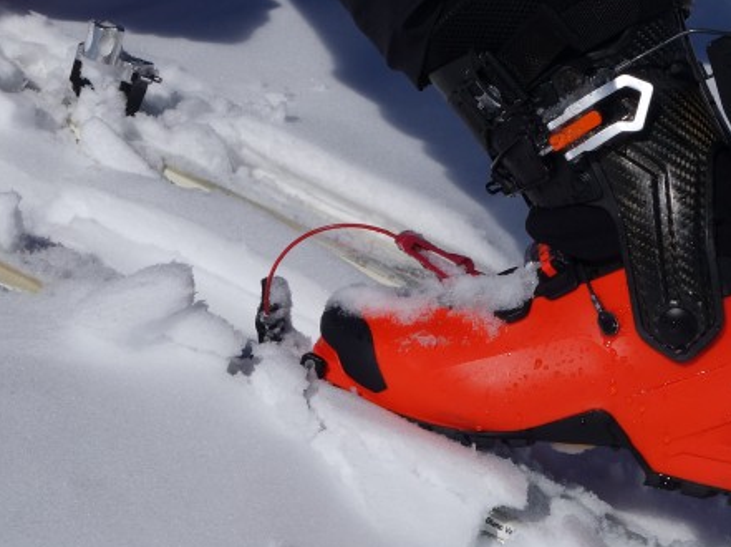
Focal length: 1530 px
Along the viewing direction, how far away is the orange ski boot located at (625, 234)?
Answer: Approx. 86.6 centimetres.
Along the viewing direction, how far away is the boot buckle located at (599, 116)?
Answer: Approx. 86.9 centimetres.
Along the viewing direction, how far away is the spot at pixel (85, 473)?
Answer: Approx. 80.5 centimetres.
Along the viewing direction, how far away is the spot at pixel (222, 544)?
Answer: Approx. 79.6 centimetres.
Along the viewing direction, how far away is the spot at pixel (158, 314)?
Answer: Approx. 88.9 centimetres.
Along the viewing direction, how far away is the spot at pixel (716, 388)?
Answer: Approx. 85.4 centimetres.
